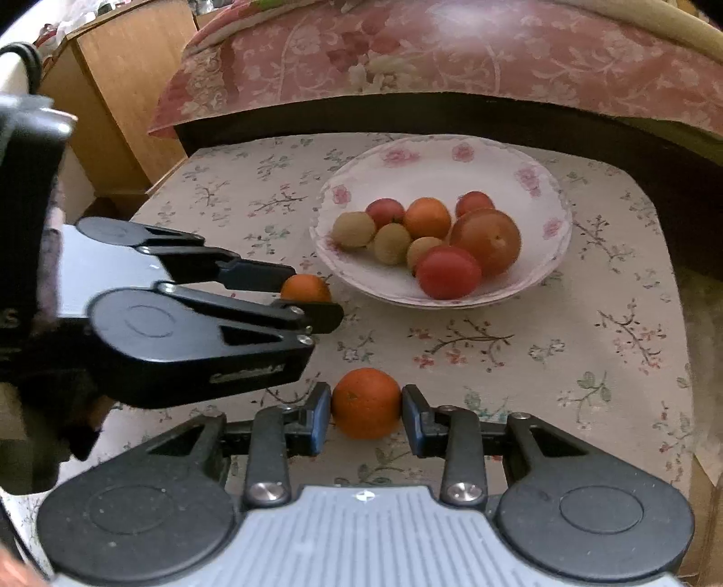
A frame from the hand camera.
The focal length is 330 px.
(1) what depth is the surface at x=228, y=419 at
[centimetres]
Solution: 19.2
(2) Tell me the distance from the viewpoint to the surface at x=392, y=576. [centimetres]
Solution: 3.8
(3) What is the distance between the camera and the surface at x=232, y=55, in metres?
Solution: 0.320
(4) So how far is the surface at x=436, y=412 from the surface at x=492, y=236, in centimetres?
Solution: 11.3
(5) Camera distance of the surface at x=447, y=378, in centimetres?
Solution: 18.0
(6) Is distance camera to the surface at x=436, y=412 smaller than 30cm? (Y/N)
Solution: Y.
